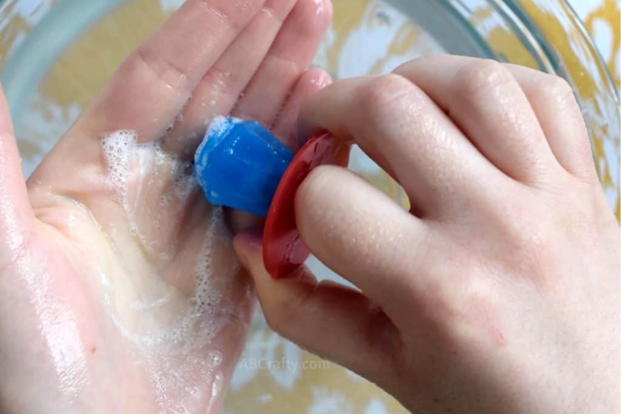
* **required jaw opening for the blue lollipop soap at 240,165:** 2.4 cm.
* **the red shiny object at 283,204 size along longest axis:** 3.8 cm.
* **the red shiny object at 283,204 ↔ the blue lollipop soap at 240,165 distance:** 2.3 cm.
